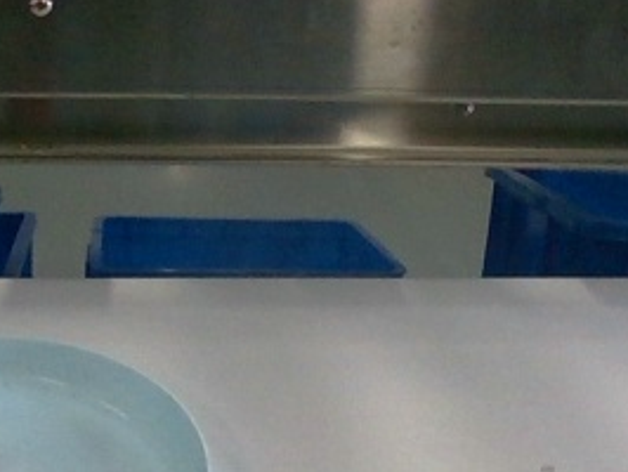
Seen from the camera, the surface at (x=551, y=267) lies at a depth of 92.9cm.
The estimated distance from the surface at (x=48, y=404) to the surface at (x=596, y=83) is 30.0cm.
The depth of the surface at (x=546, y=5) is 46.6cm.
